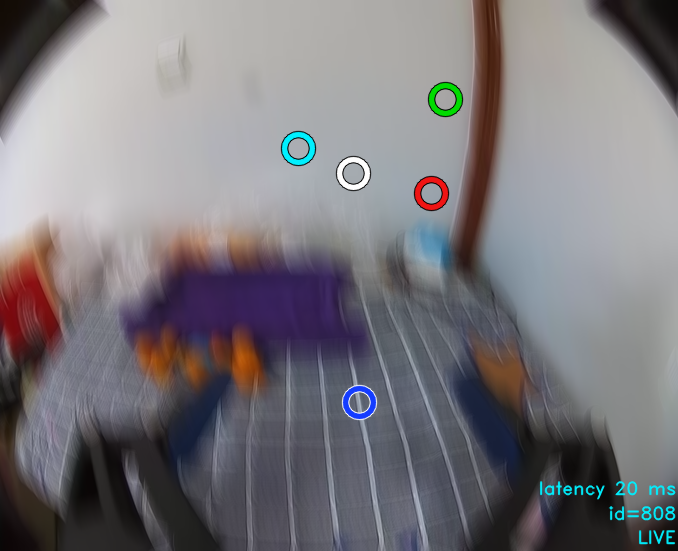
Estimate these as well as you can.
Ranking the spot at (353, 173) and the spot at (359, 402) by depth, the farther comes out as the spot at (353, 173).
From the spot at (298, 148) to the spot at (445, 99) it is 15.7 inches.
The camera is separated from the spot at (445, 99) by 19.8 inches.
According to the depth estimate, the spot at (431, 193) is 25.2 inches from the camera.
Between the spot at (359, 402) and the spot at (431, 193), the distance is 22.1 inches.
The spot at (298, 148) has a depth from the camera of 21.6 inches.
